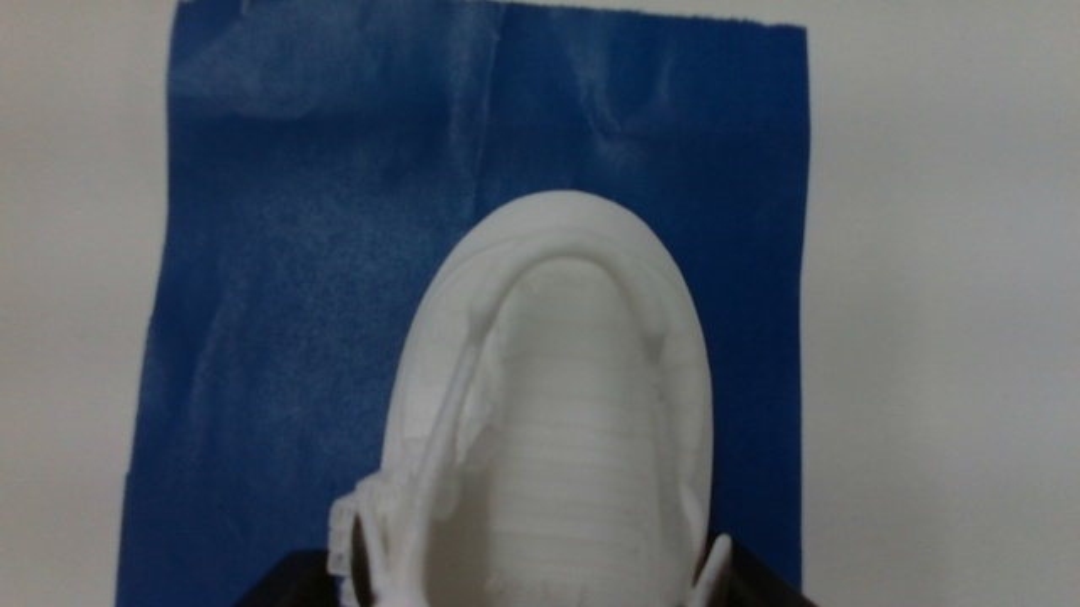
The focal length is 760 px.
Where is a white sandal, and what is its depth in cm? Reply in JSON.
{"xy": [549, 429], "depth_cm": 12.0}
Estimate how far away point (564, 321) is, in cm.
12.8
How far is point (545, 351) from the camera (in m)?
0.13
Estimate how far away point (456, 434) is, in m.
0.12
